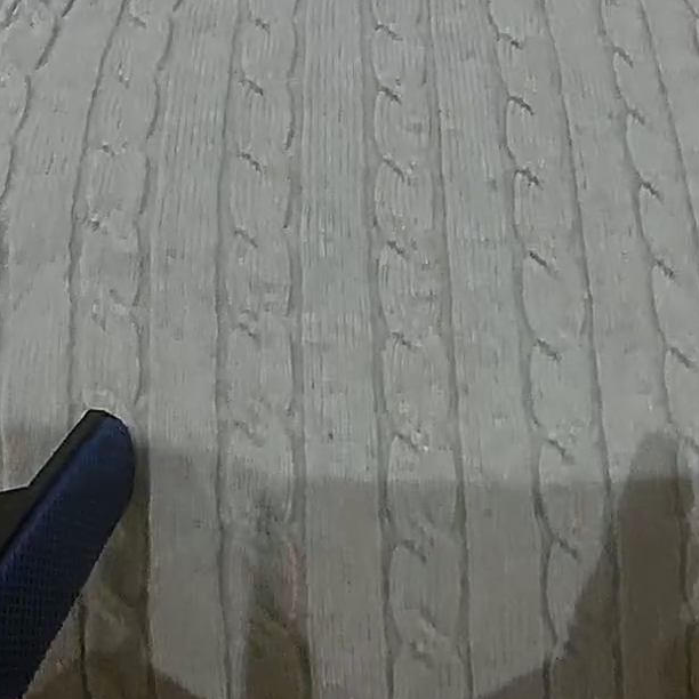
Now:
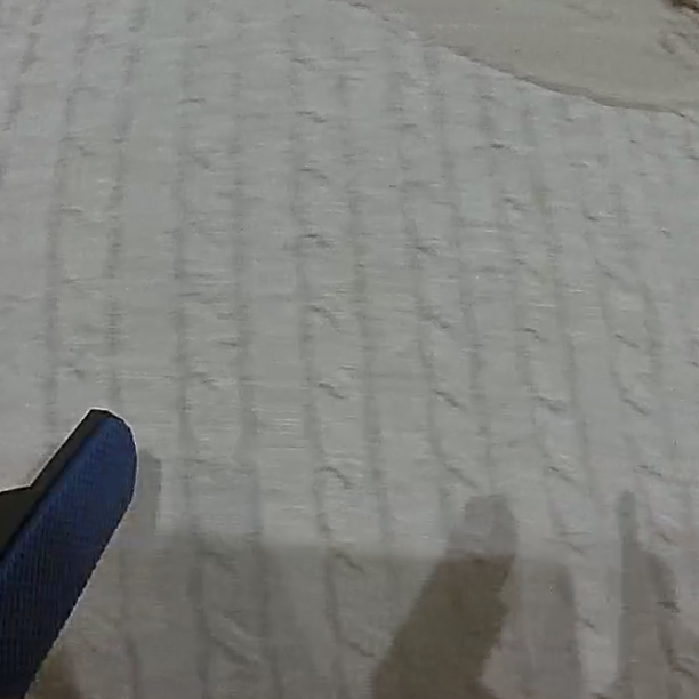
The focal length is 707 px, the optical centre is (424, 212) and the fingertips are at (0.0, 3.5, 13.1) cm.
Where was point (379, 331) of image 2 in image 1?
[599, 279]
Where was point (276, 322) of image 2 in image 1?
[480, 271]
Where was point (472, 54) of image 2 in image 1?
out of view
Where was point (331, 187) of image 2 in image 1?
[536, 117]
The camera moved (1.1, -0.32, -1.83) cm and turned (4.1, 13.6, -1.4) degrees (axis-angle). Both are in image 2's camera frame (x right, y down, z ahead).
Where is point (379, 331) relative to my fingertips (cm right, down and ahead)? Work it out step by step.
In image 1: (599, 279)
Lens distortion: too large to triangulate
Depth ≈ 15.2 cm
Right of the camera = (x − centre x) × depth ÷ focal length = (379 − 424) × 15.2 ÷ 707 = -1.0 cm
Down from the camera = (y − centre y) × depth ÷ focal length = (331 − 212) × 15.2 ÷ 707 = 2.6 cm
Offset = (right, down, depth) − fingertips = (-1.0, 2.6, 15.2) − (0.0, 3.5, 13.1) = (-1.0, -0.9, 2.1) cm
Between the fingers? no
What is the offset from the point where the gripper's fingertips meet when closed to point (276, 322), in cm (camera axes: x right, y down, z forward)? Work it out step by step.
In image 1: (480, 271)
Lens distortion: too large to triangulate
Depth ≈ 14.5 cm
Right of the camera = (x − centre x) × depth ÷ focal length = (276 − 424) × 14.5 ÷ 707 = -3.0 cm
Down from the camera = (y − centre y) × depth ÷ focal length = (322 − 212) × 14.5 ÷ 707 = 2.3 cm
Offset = (right, down, depth) − fingertips = (-3.0, 2.3, 14.5) − (0.0, 3.5, 13.1) = (-3.0, -1.2, 1.4) cm
Between the fingers? no
